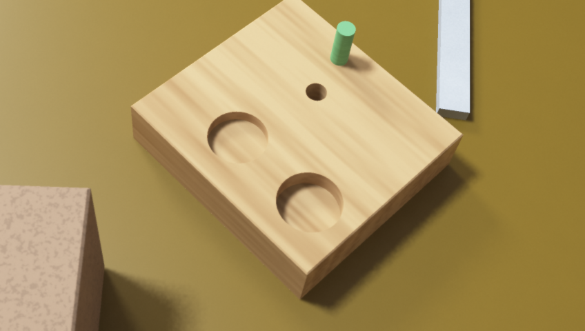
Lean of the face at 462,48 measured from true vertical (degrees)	90°
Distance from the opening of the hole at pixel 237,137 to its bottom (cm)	0.5 cm
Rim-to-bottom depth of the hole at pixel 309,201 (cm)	0.7 cm
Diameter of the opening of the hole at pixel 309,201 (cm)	2.2 cm
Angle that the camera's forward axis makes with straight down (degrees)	31°
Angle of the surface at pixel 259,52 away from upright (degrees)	90°
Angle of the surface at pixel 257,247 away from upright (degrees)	0°
